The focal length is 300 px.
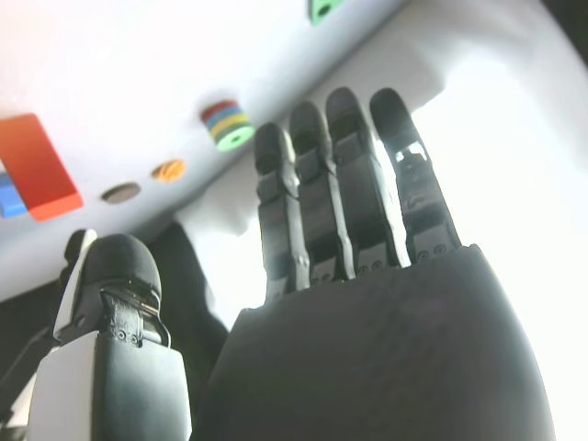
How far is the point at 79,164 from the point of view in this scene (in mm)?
272

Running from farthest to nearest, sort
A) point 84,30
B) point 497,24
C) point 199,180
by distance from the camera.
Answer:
point 199,180 → point 497,24 → point 84,30

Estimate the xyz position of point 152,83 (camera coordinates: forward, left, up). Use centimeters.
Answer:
(22.4, 12.1, 11.3)

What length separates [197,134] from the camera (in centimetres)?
34.3

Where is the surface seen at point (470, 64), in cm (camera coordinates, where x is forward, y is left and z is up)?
(30.0, -15.6, 17.0)

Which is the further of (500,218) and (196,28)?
(500,218)

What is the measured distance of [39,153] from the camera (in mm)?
183

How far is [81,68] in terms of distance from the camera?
0.178m

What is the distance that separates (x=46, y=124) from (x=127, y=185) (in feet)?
0.542

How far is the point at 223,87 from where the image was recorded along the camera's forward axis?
11.11 inches

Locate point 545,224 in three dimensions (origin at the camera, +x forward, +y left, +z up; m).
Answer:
(0.308, -0.237, 0.010)

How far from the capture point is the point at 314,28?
0.270 metres

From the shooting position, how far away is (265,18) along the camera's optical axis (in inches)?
8.81

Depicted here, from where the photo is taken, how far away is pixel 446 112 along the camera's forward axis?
0.331 metres

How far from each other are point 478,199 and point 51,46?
37.4 cm

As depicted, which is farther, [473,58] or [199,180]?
[199,180]

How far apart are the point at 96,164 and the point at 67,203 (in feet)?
0.388

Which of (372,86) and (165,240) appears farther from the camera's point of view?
(165,240)

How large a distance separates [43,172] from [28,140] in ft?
0.077

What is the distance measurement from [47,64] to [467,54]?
34.0 cm

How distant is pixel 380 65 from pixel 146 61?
0.827 feet

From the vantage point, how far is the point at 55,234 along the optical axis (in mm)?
388

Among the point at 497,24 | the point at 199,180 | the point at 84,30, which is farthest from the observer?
the point at 199,180
